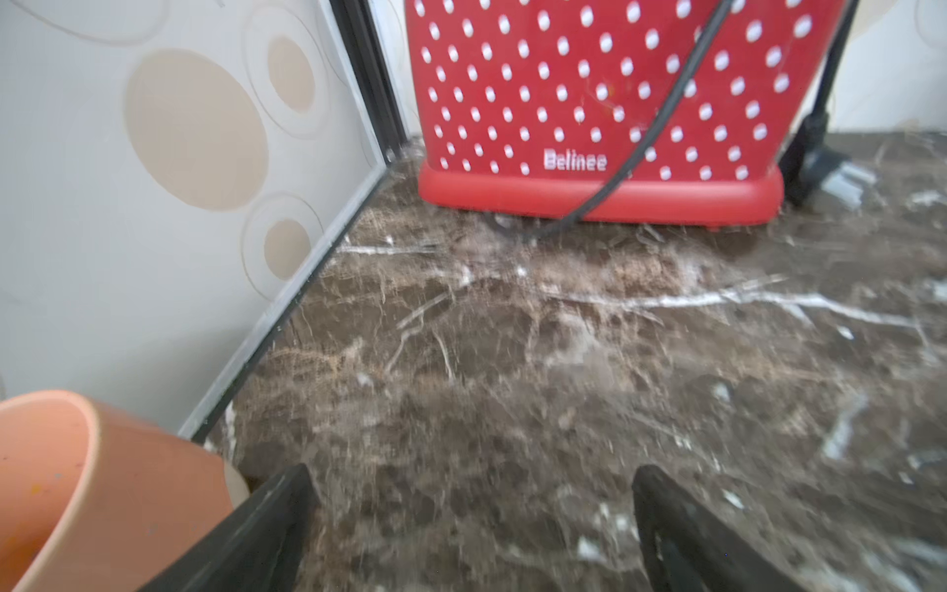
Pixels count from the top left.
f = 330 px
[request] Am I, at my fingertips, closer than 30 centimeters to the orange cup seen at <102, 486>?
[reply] Yes.
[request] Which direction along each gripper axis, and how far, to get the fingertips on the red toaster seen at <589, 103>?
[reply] 7.7 centimeters right, 9.4 centimeters up, 17.9 centimeters forward.
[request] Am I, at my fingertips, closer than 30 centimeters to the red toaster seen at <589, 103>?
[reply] Yes.
